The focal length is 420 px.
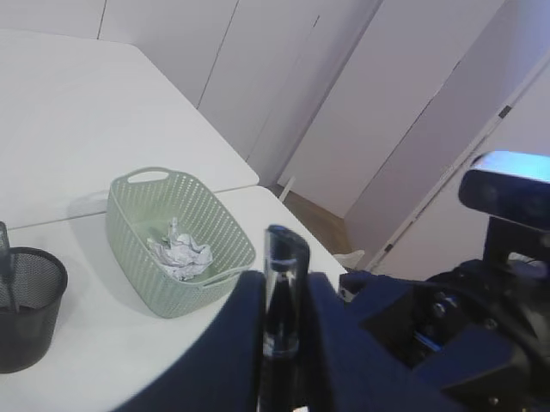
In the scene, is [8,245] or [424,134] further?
[424,134]

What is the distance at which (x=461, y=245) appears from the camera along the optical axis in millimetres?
1704

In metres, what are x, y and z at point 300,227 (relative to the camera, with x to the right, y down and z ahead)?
(0.051, 0.073, 0.856)

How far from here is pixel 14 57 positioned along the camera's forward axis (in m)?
0.88

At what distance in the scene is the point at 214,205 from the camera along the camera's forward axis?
656 mm

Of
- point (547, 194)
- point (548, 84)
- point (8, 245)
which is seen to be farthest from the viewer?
point (548, 84)

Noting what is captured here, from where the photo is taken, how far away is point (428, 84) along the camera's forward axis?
6.062ft

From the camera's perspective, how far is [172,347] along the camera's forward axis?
534mm

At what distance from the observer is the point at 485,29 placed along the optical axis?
1.70 m

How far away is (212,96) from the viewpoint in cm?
151.9

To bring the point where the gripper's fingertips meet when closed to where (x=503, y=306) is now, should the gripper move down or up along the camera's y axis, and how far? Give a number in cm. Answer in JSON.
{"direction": "down", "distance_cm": 2.3}

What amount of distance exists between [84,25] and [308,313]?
1166 millimetres

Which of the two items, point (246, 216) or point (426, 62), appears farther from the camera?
point (426, 62)

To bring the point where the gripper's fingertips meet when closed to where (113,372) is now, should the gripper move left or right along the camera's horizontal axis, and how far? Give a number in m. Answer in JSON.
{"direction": "left", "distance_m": 0.185}

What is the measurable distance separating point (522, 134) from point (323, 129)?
86.7 centimetres

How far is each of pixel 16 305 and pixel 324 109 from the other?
1.75 meters

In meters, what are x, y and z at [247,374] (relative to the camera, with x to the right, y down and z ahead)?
(-0.005, 0.032, 0.074)

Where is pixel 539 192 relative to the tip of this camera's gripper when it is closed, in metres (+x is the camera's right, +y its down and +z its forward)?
(0.115, -0.032, 0.070)

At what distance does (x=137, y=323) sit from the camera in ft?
1.77

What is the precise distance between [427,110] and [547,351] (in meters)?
1.85

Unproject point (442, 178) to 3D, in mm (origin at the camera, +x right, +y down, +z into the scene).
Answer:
(654, -52, 1667)

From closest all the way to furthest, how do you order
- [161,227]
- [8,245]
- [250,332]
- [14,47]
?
[250,332] < [8,245] < [161,227] < [14,47]

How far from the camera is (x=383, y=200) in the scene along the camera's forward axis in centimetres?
197.9

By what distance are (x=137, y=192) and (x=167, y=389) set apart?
59.5 centimetres

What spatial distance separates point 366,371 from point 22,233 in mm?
608

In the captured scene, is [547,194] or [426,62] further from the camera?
[426,62]

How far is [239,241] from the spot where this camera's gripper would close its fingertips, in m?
0.51
